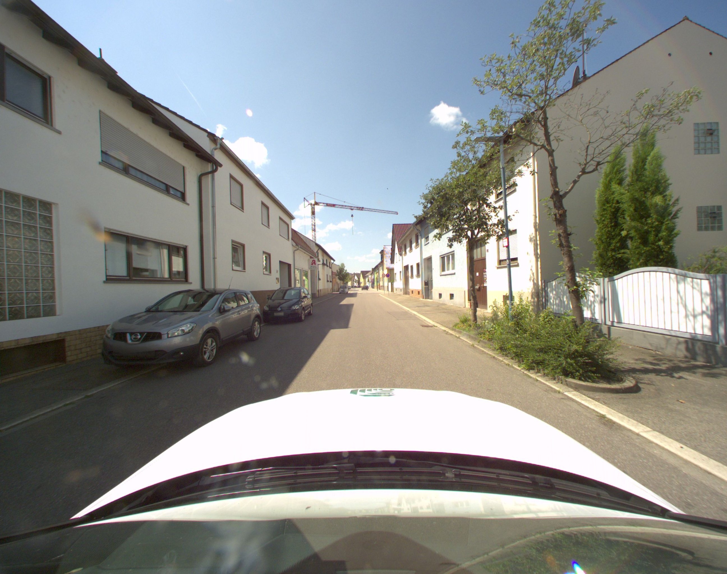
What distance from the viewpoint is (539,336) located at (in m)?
4.65

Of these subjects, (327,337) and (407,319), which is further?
(407,319)

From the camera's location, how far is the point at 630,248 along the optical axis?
661 centimetres

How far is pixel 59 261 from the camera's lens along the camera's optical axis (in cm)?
561

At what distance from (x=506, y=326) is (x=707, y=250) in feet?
27.6

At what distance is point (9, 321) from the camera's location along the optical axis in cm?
473

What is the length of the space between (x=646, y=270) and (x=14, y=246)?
475 inches

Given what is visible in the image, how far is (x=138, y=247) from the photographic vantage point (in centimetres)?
1022

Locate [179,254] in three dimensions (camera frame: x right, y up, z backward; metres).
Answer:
(-6.71, 1.09, -9.64)

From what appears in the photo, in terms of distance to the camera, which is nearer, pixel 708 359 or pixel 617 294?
pixel 708 359

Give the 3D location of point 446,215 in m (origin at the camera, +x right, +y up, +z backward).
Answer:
(2.32, 2.06, -8.05)

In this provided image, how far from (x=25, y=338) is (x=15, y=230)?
1977 mm

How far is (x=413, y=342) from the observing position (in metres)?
7.12

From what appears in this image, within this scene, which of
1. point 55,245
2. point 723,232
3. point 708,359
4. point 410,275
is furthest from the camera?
point 410,275

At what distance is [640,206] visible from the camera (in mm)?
6446

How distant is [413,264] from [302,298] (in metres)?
17.7

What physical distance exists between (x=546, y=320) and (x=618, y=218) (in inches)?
186

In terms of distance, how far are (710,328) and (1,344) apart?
11.8 m

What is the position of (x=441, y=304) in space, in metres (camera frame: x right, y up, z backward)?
(4.74, -1.22, -17.70)

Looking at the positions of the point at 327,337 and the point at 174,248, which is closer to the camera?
the point at 327,337

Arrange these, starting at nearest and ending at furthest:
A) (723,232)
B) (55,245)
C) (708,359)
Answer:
1. (708,359)
2. (55,245)
3. (723,232)

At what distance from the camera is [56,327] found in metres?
5.45

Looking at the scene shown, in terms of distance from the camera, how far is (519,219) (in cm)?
972
